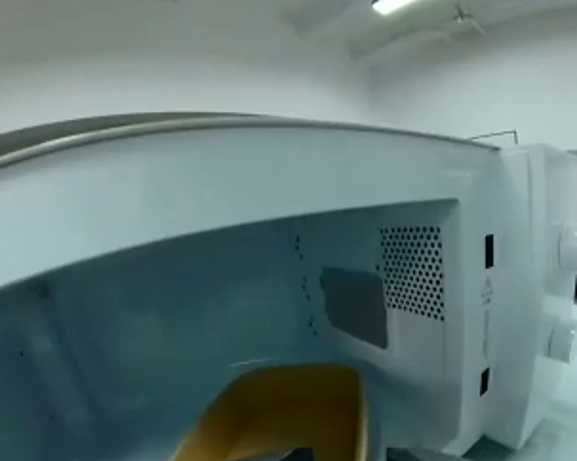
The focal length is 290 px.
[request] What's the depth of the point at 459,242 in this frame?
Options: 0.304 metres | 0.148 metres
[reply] 0.148 metres
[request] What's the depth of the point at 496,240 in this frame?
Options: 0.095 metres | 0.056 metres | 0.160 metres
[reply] 0.160 metres
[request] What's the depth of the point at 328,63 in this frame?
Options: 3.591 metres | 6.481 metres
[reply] 3.591 metres
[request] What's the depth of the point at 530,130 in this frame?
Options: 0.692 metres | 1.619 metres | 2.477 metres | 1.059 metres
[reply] 2.477 metres
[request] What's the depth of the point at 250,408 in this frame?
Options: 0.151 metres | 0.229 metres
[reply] 0.229 metres
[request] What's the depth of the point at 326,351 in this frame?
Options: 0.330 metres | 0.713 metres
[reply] 0.330 metres
